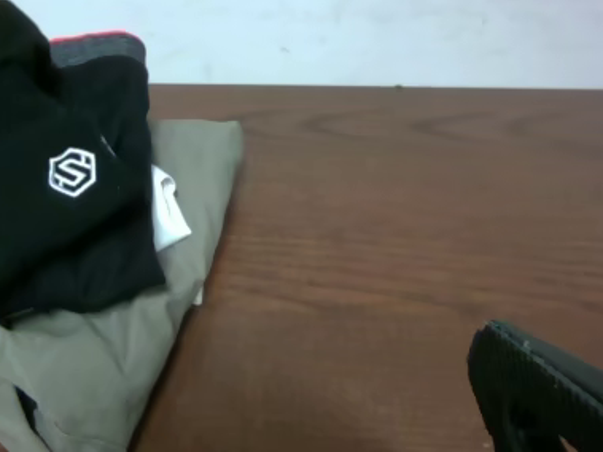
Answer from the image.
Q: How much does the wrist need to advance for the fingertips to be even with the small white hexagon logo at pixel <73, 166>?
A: 141 millimeters forward.
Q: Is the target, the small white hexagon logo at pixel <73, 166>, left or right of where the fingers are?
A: I'm going with left.
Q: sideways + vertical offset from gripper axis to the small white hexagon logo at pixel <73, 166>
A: You'd move 71 millimeters left and 31 millimeters down.
